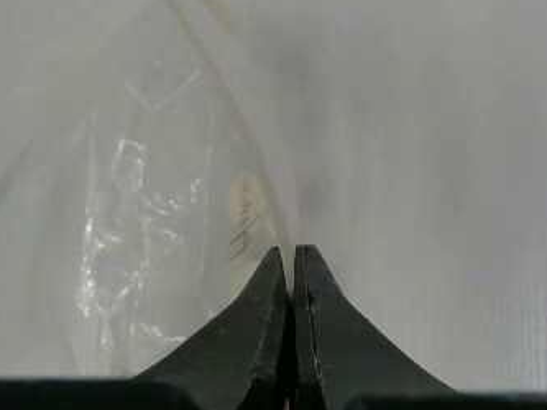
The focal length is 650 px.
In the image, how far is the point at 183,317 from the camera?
347 mm

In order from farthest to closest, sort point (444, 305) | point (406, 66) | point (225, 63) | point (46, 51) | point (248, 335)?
point (46, 51)
point (225, 63)
point (406, 66)
point (444, 305)
point (248, 335)

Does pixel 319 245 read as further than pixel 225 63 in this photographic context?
No

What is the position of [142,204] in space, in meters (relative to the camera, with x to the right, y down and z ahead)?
(-0.073, -0.001, 0.363)

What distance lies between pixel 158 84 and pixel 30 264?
12.8cm

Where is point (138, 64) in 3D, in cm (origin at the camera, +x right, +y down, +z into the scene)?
(-7.9, -8.3, 37.9)

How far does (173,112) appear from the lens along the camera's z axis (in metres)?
0.368

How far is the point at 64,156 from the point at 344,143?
0.166m

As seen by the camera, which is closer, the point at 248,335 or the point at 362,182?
the point at 248,335

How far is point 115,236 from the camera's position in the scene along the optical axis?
14.36 inches

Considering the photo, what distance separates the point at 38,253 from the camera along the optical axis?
0.380 m

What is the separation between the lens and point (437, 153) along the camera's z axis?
331 mm

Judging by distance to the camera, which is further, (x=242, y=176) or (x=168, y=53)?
(x=168, y=53)

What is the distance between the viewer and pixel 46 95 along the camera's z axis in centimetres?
39.3

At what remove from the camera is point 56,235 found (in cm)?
37.9

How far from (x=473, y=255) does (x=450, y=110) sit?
0.076 meters

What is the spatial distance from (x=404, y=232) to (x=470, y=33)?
11.3cm

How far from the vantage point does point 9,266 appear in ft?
1.258

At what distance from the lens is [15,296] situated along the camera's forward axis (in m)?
0.379

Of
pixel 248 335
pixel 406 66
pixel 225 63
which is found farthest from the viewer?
pixel 225 63

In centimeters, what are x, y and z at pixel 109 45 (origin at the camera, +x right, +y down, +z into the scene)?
(-9.8, -9.6, 38.6)

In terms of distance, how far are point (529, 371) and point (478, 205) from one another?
0.083 meters

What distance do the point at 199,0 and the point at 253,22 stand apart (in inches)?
1.48
